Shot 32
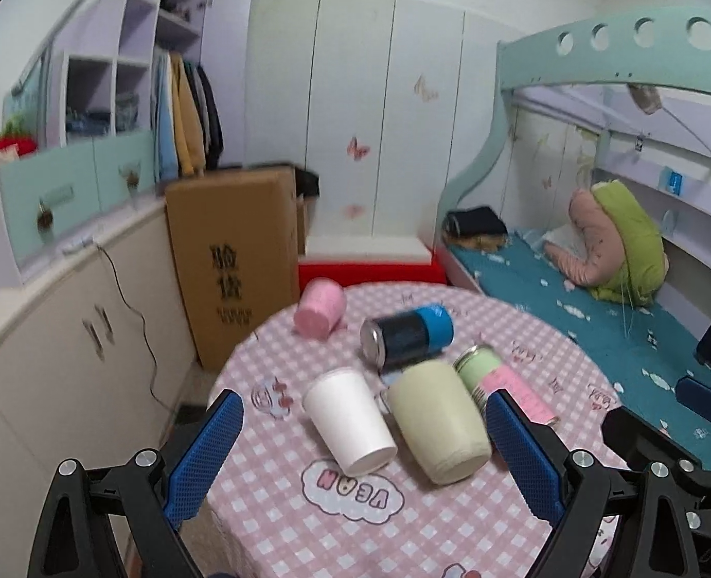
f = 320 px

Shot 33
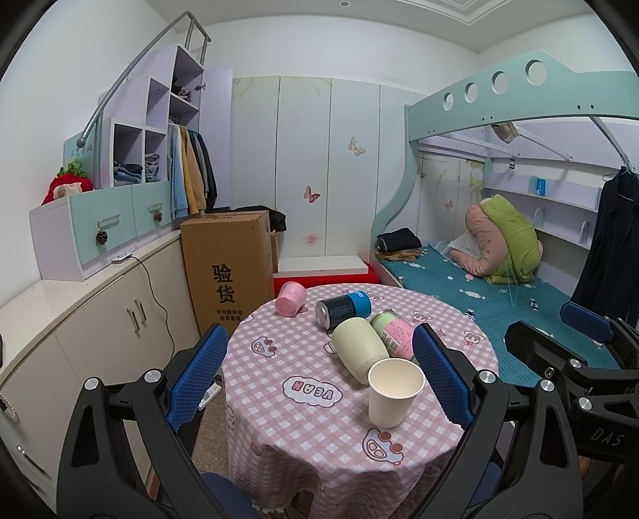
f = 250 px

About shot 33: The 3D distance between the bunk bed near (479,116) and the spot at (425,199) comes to 1086 mm.
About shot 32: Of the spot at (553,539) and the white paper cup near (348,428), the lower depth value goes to the spot at (553,539).
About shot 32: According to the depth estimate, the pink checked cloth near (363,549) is 197 mm from the camera.
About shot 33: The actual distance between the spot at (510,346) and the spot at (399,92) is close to 2192 mm.
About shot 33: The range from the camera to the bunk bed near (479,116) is 888 mm.
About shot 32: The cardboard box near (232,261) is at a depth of 1085 mm.
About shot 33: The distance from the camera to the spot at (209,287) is 1228 mm.
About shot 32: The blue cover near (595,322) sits 1018 mm from the camera.
